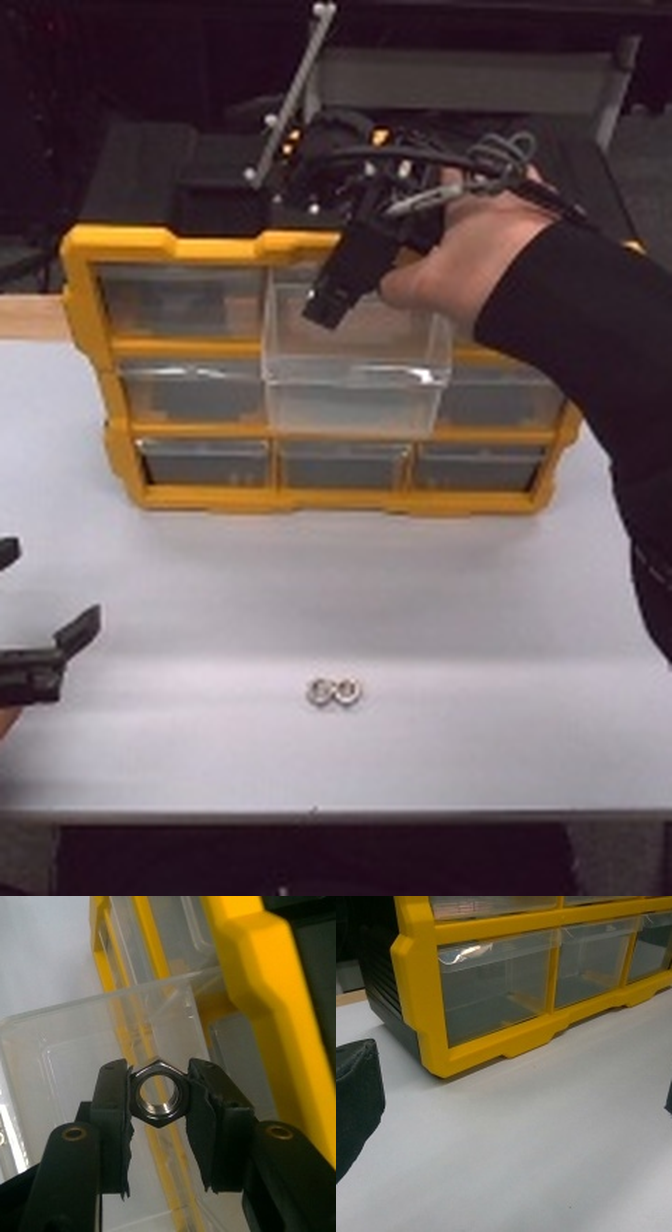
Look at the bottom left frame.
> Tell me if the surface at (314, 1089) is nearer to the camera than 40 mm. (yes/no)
no
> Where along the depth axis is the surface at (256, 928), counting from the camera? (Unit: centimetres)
9.5 cm
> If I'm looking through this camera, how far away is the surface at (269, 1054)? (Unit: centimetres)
10.6 cm
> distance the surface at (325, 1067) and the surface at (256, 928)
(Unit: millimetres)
47 mm
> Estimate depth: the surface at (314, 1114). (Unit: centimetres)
9.8 cm
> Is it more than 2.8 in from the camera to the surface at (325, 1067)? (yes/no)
yes
